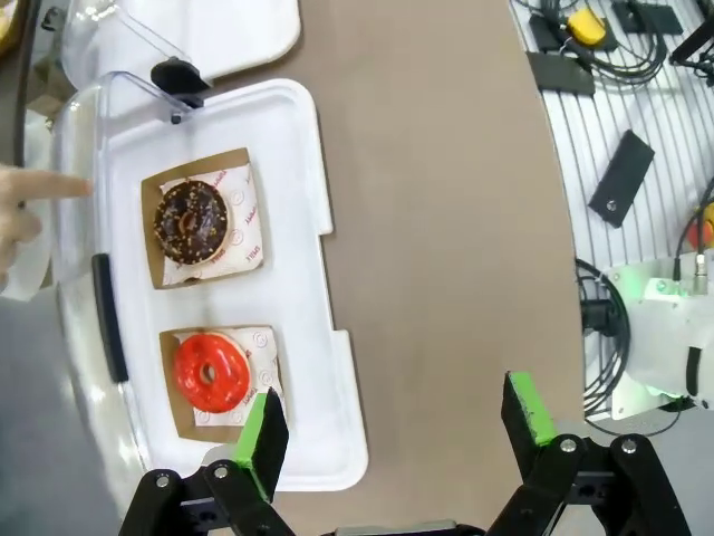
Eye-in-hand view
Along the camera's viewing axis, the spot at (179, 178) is 40.9 centimetres out.
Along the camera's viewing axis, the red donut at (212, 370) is 39.4 centimetres out.
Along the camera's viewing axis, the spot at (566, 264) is 40.7 centimetres out.
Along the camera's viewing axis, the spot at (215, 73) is 41.3 centimetres out.
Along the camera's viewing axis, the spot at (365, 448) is 41.2 centimetres out.
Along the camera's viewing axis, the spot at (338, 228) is 42.0 centimetres out.
